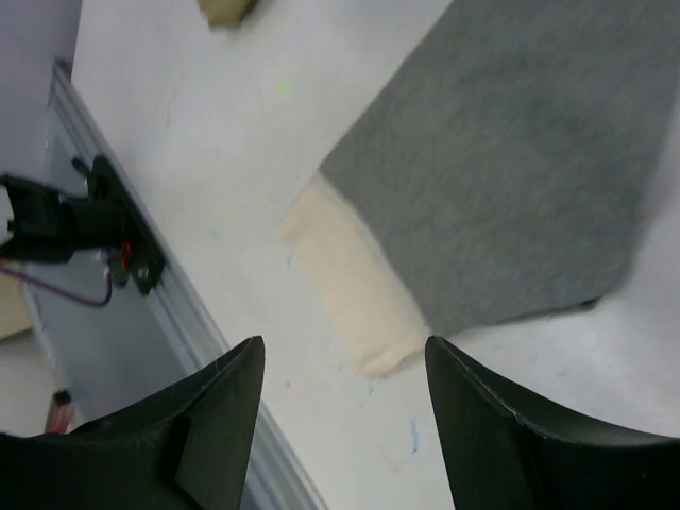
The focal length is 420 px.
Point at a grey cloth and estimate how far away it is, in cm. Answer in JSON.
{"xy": [496, 167], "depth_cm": 22.9}
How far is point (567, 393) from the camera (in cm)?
22.4
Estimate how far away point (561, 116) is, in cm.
20.7
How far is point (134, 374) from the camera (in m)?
0.571
